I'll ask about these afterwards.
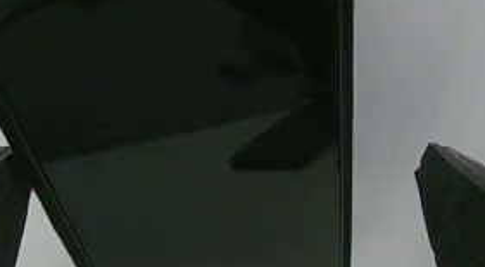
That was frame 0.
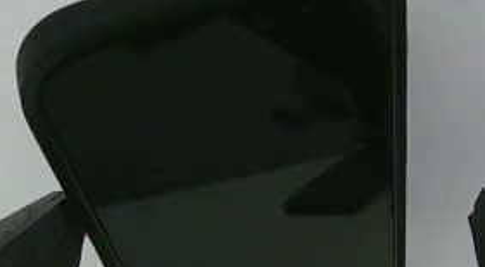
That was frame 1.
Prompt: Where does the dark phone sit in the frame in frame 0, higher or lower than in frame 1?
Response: higher

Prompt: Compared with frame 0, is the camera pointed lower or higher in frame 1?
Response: higher

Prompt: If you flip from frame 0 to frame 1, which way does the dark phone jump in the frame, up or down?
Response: down

